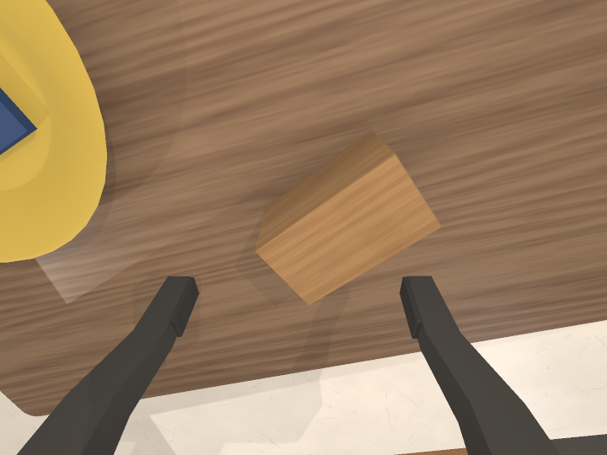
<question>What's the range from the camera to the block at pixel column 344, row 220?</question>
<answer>5.0 inches from the camera.</answer>
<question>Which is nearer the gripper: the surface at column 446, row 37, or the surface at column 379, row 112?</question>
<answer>The surface at column 379, row 112 is the nearer one.</answer>
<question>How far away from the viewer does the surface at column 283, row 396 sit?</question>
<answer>10.2 inches, roughly.</answer>
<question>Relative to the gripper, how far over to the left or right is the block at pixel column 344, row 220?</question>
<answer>It's 0.7 inches to the right.</answer>
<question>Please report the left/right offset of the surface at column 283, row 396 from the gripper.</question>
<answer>0.6 inches to the left, roughly.</answer>
